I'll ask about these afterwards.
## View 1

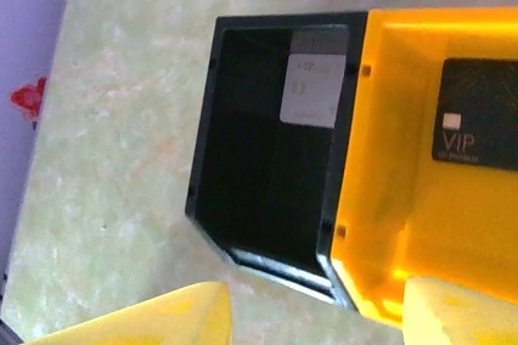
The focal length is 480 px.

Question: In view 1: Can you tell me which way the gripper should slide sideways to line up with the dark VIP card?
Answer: right

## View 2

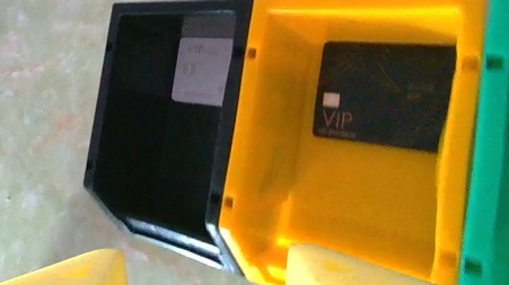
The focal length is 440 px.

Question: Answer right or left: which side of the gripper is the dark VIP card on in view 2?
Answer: right

